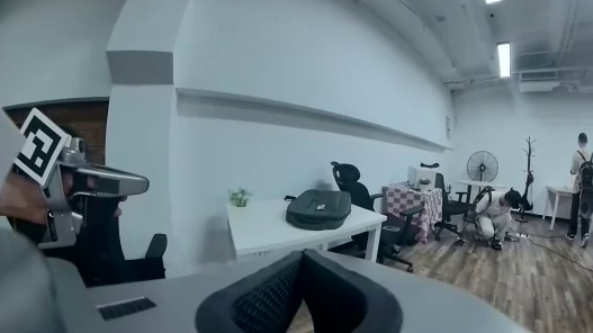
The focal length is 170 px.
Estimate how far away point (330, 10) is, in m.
1.388
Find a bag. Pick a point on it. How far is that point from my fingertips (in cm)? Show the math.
Where the fingertips would meet: at (295, 245), depth ≈ 10.7 cm
Bag: at (306, 205), depth ≈ 96.2 cm
Forward = object depth − fingertip depth = 96.2 − 10.7 = 85.5 cm
Right of the fingertips ≈ 0.8 cm
Down from the fingertips ≈ 17.3 cm
Straight-line distance = √(forward² + right² + down²) = √(85.5² + 0.8² + 17.3²) = 87.2 cm
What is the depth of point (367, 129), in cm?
192.1
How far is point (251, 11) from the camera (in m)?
1.013
